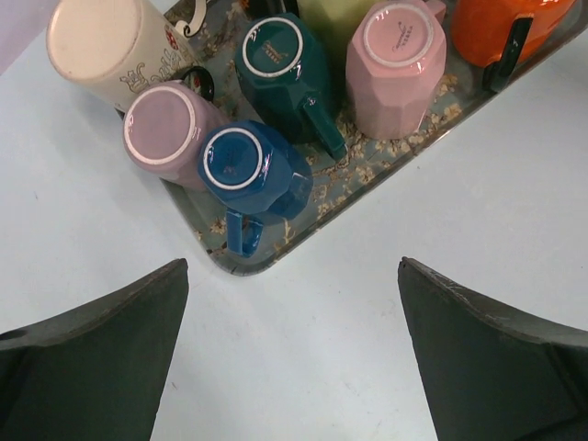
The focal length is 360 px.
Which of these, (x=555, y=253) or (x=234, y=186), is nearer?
(x=234, y=186)

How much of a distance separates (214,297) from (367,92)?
0.253 meters

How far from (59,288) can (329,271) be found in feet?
1.065

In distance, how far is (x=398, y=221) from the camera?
0.350m

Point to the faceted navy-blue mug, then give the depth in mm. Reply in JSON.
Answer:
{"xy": [246, 165], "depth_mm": 265}

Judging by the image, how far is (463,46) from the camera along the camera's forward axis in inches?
13.26

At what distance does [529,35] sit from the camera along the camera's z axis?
288 mm

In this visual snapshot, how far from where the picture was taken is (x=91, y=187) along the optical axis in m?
0.428

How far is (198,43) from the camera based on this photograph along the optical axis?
410 millimetres

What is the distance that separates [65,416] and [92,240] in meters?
0.401

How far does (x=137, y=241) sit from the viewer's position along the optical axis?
40.8 centimetres

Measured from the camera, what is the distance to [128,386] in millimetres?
97

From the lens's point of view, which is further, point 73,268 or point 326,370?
point 73,268

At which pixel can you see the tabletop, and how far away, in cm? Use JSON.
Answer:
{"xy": [478, 229], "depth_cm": 33.4}

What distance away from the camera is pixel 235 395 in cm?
36.8

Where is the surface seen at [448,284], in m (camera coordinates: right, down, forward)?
(0.047, 0.019, 0.111)

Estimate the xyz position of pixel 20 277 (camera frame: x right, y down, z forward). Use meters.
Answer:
(-0.341, 0.066, 0.439)

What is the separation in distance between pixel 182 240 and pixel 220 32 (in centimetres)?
24.0

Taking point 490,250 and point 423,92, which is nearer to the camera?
point 423,92
